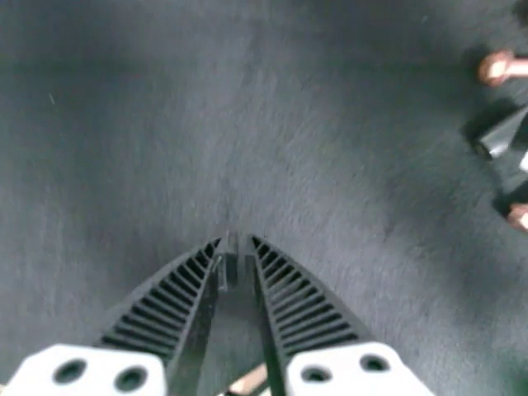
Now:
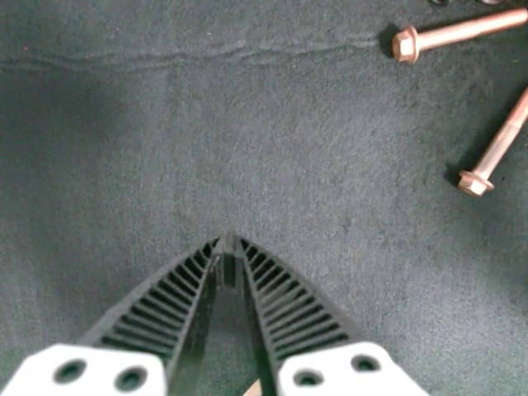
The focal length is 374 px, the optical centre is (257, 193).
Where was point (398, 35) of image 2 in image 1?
[489, 57]
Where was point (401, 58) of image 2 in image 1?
[485, 80]
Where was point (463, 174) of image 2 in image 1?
[515, 205]
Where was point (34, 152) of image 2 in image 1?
[97, 87]
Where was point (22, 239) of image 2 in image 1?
[62, 172]
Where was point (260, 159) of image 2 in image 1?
[321, 147]
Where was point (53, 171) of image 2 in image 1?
[111, 110]
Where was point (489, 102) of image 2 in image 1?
out of view
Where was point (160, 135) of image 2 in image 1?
[228, 100]
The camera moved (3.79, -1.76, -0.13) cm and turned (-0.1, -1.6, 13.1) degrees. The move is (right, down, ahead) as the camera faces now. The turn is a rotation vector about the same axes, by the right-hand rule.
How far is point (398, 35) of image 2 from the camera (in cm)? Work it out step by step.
Same point in image 1: (489, 57)
Lens distortion: small
Without the rotation = (489, 57) rotated by (0.1, 1.6, -13.1) degrees = (466, 3)
Shift in x = 466 − 398 = 68 px
Pixels from centre = 466 − 257 = 209 px
Depth = (focal length × move right − pixels from centre × move ahead) ÷ shift = (374 × 3.79 − 209 × (-0.13)) ÷ 68 = (1417.46 − (-27.17)) ÷ 68 = 1444.63 ÷ 68 = 21.2 cm
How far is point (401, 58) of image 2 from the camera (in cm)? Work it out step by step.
Same point in image 1: (485, 80)
Lens distortion: small
Without the rotation = (485, 80) rotated by (0.1, 1.6, -13.1) degrees = (467, 27)
Shift in x = 467 − 401 = 66 px
Pixels from centre = 467 − 257 = 210 px
Depth = (focal length × move right − pixels from centre × move ahead) ÷ shift = (374 × 3.79 − 210 × (-0.13)) ÷ 66 = (1417.46 − (-27.3)) ÷ 66 = 1444.76 ÷ 66 = 21.9 cm
